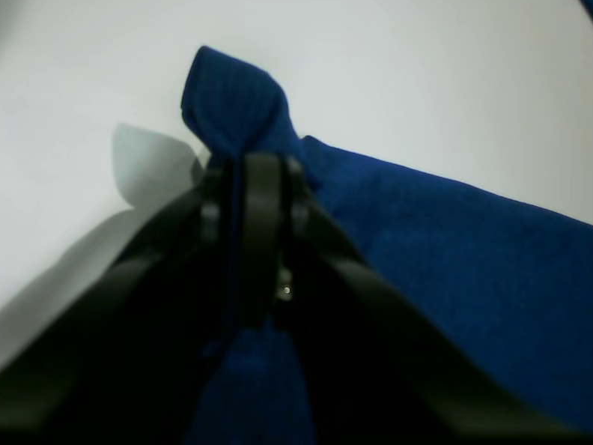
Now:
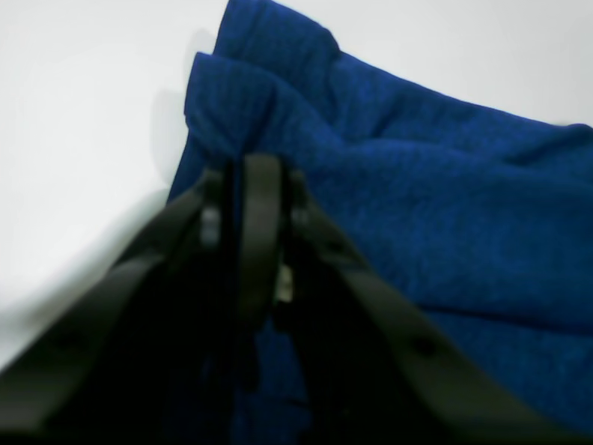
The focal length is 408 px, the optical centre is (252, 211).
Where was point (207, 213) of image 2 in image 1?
on the gripper
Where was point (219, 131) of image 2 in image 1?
moved
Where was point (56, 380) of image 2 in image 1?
on the gripper
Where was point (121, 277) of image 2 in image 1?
on the gripper
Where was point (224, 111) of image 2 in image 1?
moved
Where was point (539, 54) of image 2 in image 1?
out of view
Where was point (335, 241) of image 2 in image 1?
on the gripper
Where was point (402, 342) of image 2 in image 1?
on the gripper
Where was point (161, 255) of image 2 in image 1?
on the gripper
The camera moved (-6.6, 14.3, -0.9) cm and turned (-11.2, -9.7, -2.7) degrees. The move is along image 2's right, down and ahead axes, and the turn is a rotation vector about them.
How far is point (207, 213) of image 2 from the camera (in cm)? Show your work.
Same point in image 1: it moves with the camera, so can't triangulate
Estimated depth ≈ 9.7 cm
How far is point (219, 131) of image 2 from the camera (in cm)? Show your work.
Same point in image 1: it moved, so can't triangulate
Estimated depth ≈ 12.8 cm
